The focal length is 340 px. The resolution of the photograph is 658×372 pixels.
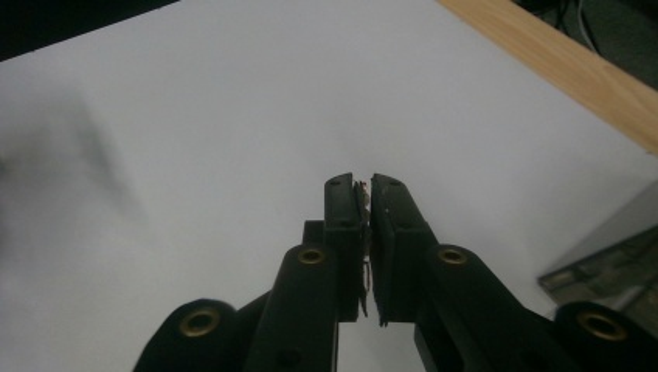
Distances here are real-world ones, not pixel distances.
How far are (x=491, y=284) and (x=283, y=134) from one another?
0.757 ft

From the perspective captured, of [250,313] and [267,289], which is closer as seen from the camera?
[250,313]

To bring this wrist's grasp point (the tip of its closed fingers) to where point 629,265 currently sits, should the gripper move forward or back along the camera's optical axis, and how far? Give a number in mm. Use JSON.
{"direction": "forward", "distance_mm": 40}

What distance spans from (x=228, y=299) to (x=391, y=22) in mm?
301

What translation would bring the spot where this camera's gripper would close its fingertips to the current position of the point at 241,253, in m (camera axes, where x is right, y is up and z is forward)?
(-0.067, -0.039, 0.114)

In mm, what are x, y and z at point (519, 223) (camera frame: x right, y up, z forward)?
(134, -27, 237)

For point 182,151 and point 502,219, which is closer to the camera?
point 502,219

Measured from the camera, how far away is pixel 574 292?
19.1cm

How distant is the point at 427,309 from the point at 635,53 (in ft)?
5.544

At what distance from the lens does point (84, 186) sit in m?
0.250

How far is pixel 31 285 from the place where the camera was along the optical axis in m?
0.216

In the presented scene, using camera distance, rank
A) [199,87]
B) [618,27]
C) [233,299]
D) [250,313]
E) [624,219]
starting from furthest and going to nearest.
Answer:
[618,27]
[199,87]
[624,219]
[233,299]
[250,313]

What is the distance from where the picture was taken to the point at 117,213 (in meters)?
0.240

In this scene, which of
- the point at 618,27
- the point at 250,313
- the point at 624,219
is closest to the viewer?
the point at 250,313

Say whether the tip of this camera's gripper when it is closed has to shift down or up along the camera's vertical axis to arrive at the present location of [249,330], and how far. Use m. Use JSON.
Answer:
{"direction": "down", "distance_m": 0.020}

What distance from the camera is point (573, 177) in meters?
0.255

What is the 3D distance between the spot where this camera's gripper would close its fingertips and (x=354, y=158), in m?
0.154

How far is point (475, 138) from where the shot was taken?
272mm

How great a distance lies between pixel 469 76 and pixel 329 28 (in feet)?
0.471

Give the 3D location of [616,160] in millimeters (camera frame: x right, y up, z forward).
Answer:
(226, 20, 262)

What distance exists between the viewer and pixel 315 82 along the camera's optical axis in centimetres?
30.2

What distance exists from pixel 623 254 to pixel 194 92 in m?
0.312

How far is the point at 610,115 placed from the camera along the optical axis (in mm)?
304

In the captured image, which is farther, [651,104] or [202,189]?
[651,104]

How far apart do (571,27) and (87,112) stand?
1636 millimetres

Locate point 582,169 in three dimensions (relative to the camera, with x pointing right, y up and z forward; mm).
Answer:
(196, 12, 258)

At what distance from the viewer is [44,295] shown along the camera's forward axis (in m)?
0.213
